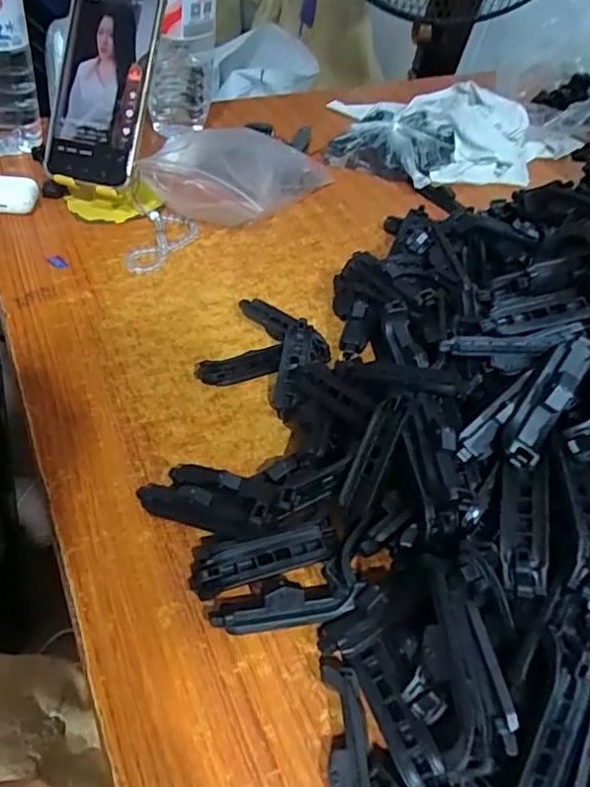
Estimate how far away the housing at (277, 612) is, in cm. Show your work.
Opposite edges: (209, 617), (357, 595)
Actual size ≈ 7.1 cm
Apparent size = √((357 - 209)² + (617 - 595)²) = 150 px
Focal length ≈ 560 px
Depth = focal length · actual size / apparent size = 560 · 7.1 / 150 = 26.5 cm
